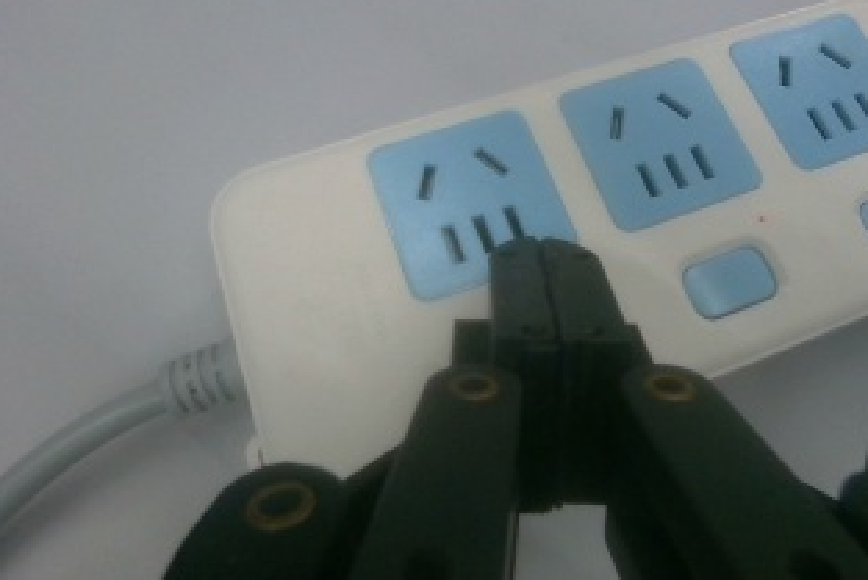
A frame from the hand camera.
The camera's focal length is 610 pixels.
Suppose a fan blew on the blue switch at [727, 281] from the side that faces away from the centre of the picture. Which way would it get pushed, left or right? Left
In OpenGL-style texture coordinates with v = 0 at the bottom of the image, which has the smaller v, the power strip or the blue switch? The blue switch
